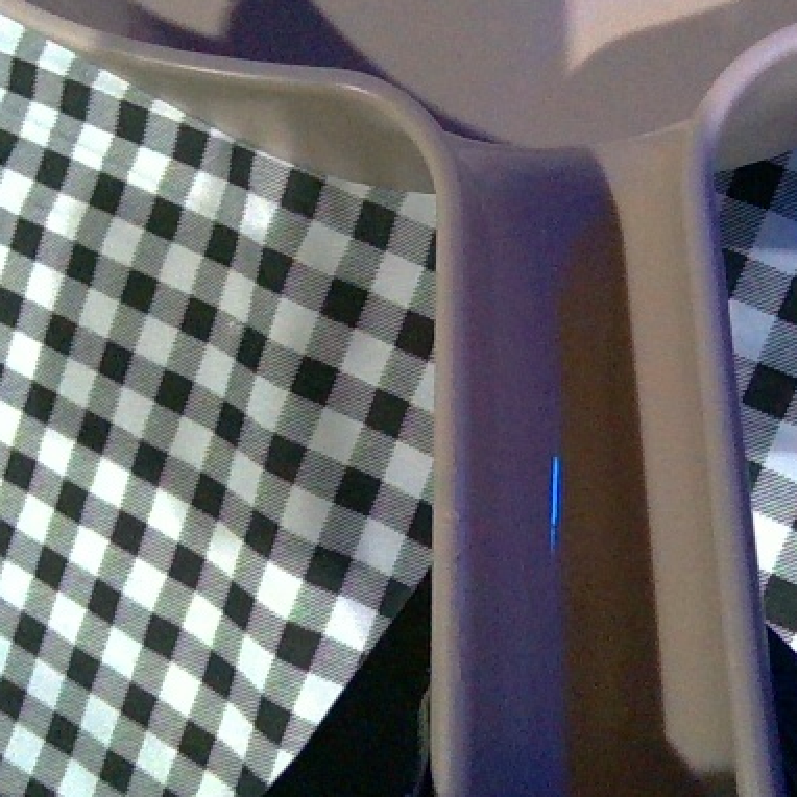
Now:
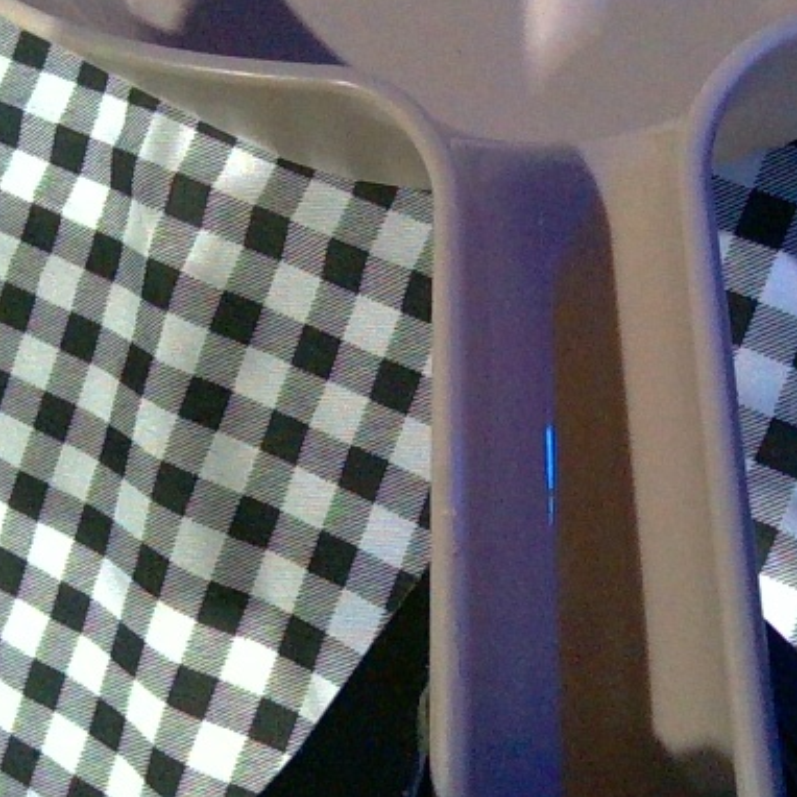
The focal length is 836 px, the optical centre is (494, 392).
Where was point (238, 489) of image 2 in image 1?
[343, 460]
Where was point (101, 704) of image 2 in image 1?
[213, 655]
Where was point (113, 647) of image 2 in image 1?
[226, 604]
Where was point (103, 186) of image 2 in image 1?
[221, 181]
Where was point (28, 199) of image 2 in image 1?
[152, 192]
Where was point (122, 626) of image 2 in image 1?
[234, 585]
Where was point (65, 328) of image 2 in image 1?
[185, 310]
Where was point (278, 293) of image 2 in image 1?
[383, 280]
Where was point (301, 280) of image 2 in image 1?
[405, 269]
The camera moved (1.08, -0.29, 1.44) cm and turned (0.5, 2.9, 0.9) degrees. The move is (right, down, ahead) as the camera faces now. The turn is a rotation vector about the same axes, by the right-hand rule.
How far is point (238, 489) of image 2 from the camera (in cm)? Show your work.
In image 1: (343, 460)
Lens distortion: small
With the camera's turn undone = (343, 460) rotated by (-0.5, -2.9, -0.9) degrees = (300, 471)
Disparity in x = 300 - 238 = 62 px
Pixels from centre = 300 - 494 = -194 px
Depth = (focal length · move right - pixels from centre · move ahead) / disparity = (836 · 1.08 - (-194) · 1.44) / 62 = (902.88 - (-279.36)) / 62 = 1182.24 / 62 = 19.1 cm
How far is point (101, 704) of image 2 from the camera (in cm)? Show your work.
In image 1: (213, 655)
Lens distortion: small
With the camera's turn undone = (213, 655) rotated by (-0.5, -2.9, -0.9) degrees = (169, 673)
Disparity in x = 169 - 101 = 68 px
Pixels from centre = 169 - 494 = -325 px
Depth = (focal length · move right - pixels from centre · move ahead) / disparity = (836 · 1.08 - (-325) · 1.44) / 68 = (902.88 - (-468)) / 68 = 1370.88 / 68 = 20.2 cm
